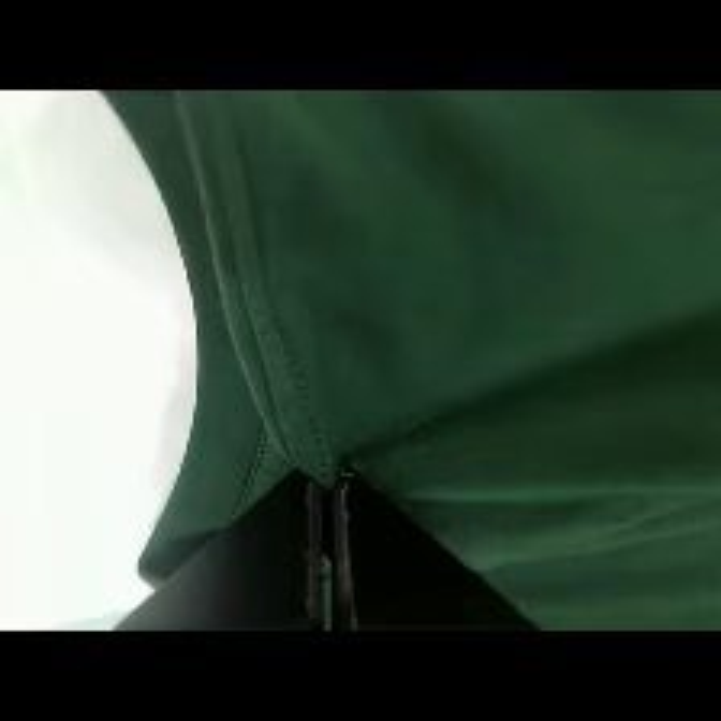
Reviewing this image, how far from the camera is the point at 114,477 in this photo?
22.5 centimetres

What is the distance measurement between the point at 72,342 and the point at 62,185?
42 mm

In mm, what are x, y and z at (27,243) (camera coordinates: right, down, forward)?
(-78, -33, 195)

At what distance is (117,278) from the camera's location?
0.20 metres

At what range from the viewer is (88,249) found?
0.20 m

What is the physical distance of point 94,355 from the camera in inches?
8.22

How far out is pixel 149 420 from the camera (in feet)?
0.72

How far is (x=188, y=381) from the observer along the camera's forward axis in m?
0.21

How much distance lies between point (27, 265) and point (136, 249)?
29 millimetres

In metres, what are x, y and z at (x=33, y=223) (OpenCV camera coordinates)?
(-0.075, -0.037, 0.192)

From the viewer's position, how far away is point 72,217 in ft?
0.63

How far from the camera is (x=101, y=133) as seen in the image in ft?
0.60

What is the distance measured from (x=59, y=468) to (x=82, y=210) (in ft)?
0.25

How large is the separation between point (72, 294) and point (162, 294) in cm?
2.3

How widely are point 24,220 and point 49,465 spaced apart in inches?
2.79

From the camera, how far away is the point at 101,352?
20.8 centimetres

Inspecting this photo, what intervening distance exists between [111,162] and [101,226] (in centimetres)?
1.7

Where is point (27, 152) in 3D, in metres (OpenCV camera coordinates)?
(-0.074, -0.053, 0.185)
